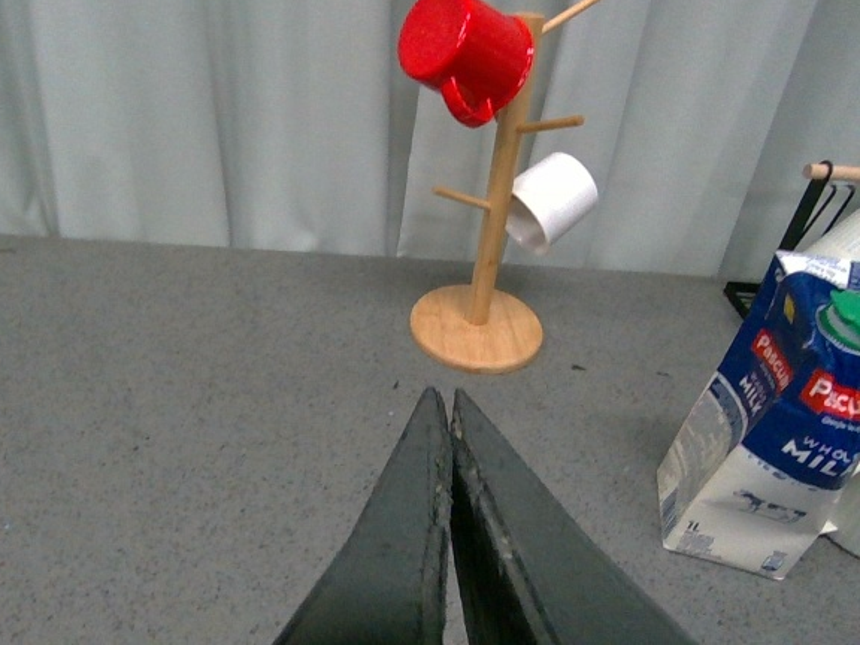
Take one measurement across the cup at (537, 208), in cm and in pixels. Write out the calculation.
Actual span ≈ 9.3 cm
Endpoints: (510, 235), (583, 165)
Apparent span = √((583 − 510)² + (235 − 165)²) = 101 px
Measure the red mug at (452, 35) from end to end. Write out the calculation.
Actual span ≈ 9.2 cm
Endpoints: (416, 3), (516, 93)
Apparent span = √((516 − 416)² + (93 − 3)²) = 135 px
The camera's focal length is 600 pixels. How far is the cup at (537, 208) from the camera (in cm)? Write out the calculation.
Distance = focal length × actual span / apparent span = 600 × 9.3 / 101 = 55.2 cm
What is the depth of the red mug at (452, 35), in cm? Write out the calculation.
Distance = focal length × actual span / apparent span = 600 × 9.2 / 135 = 40.9 cm
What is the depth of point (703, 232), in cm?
68.6
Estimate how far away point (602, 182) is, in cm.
64.2
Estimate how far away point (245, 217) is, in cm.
68.5
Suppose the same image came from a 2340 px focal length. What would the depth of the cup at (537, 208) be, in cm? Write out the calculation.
Distance = focal length × actual span / apparent span = 2340 × 9.3 / 101 = 215.5 cm
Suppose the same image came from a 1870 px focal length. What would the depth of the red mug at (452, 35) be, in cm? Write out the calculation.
Distance = focal length × actual span / apparent span = 1870 × 9.2 / 135 = 127.4 cm
